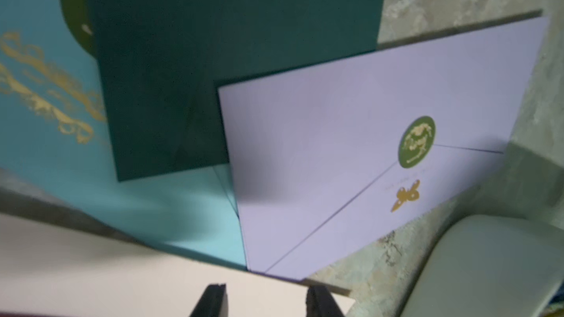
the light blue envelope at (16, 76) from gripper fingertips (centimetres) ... 9.9
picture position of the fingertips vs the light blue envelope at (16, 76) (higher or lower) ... lower
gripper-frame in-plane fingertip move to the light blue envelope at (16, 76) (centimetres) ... 6.8 left, 7.1 up
